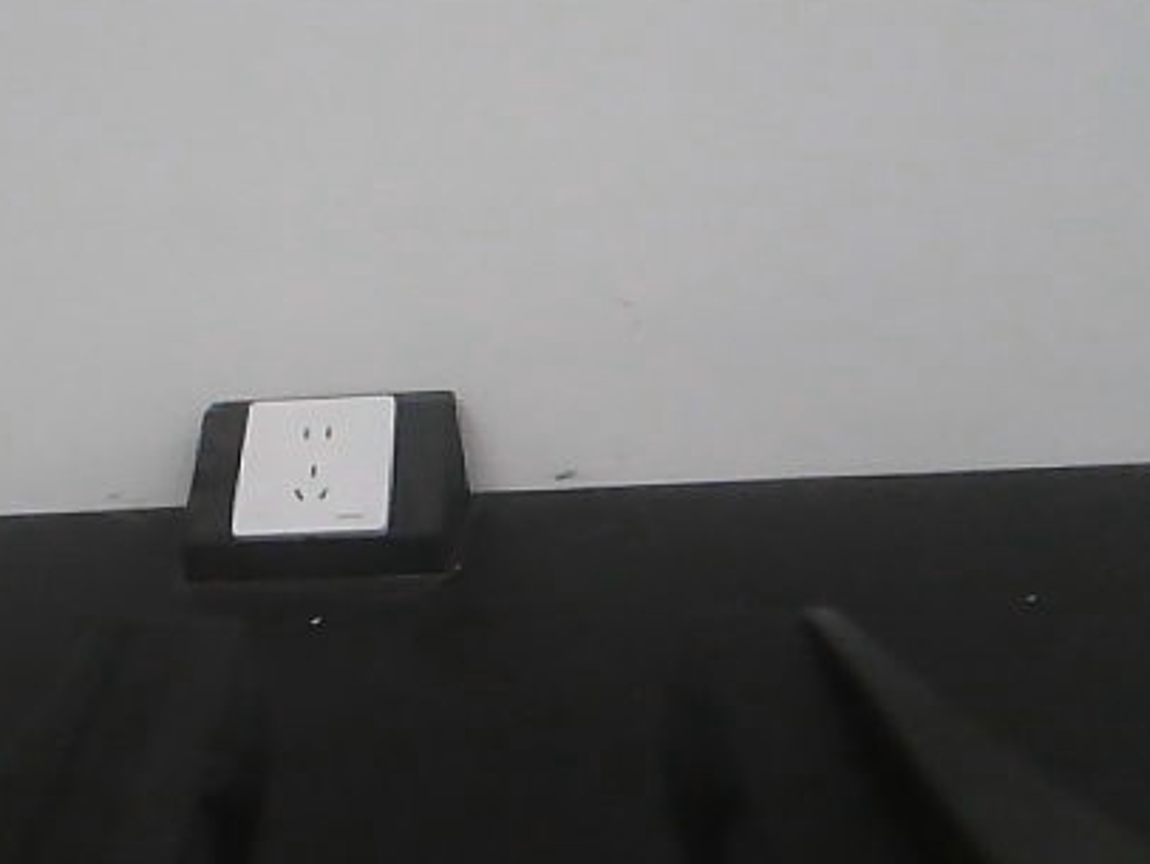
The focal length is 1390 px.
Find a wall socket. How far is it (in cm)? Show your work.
Location: (315, 465)
Opposite edges: (239, 467), (392, 467)
Apparent size = 392 - 239 = 153 px
True size ~ 8.7 cm
Depth = focal length * true size / apparent size = 1390 * 8.7 / 153 = 79.0 cm
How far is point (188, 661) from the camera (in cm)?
11.2
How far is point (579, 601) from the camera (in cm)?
70.7
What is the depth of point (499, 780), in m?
0.584
